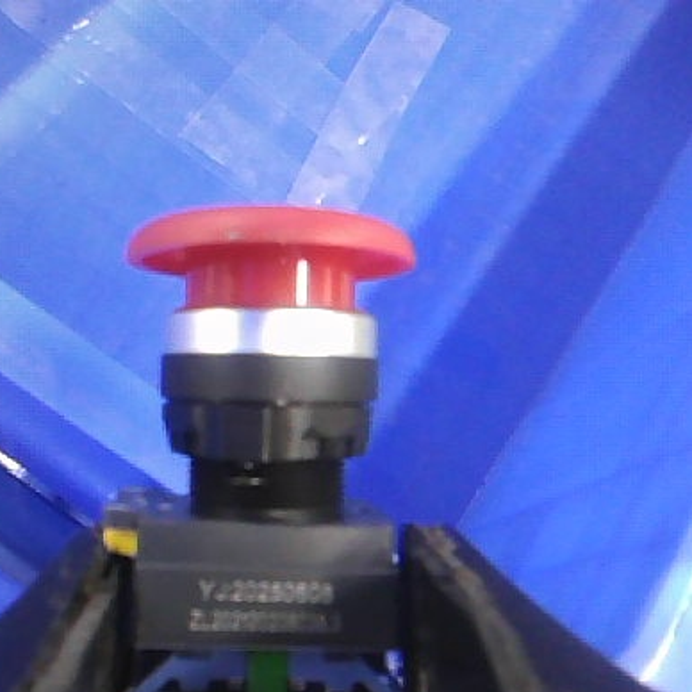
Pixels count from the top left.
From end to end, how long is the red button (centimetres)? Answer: 3.7 cm
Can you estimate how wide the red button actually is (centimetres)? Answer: 1.2 cm
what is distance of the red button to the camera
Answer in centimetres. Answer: 10.9 cm
